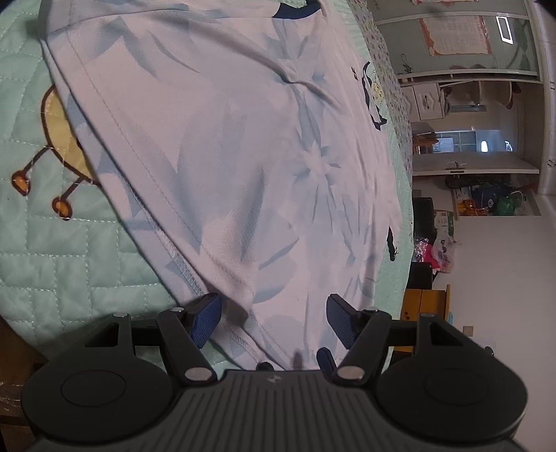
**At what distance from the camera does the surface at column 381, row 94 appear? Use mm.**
Maybe 694 millimetres.

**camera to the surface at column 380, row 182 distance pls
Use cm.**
52.0 centimetres from the camera.

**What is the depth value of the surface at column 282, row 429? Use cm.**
4.3 centimetres.

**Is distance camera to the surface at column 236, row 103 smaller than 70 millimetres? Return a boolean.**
false

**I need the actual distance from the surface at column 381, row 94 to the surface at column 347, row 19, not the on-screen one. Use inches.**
Around 10.9 inches, point to point.

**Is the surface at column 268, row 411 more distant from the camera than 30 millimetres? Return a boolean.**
true

